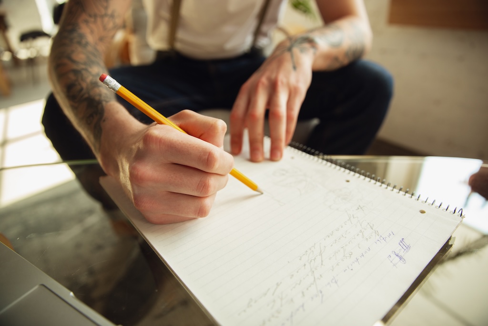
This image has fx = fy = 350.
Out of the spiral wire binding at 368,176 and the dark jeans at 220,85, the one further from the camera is the dark jeans.
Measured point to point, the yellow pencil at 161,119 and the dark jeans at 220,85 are 14.2in apart.
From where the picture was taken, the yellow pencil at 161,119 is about 11.1in away.
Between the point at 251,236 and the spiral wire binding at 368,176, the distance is 5.7in.
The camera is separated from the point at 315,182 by 13.5in.
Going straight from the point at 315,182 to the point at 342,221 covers 2.4in.
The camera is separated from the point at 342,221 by 11.4in.
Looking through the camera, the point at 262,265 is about 10.0in away.
